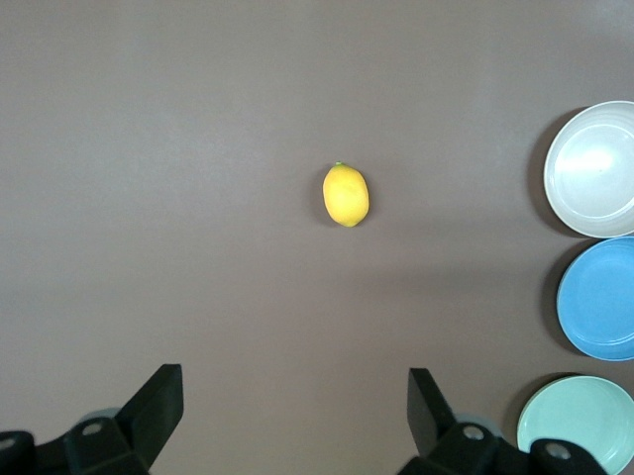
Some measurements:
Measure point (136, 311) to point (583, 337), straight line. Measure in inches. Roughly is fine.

28 in

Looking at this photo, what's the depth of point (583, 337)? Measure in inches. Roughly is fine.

24 in

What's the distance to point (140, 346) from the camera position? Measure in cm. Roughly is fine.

61 cm

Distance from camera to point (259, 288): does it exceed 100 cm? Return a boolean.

false

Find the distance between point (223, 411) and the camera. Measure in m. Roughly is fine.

0.62 m

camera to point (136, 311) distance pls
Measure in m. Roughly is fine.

0.60 m

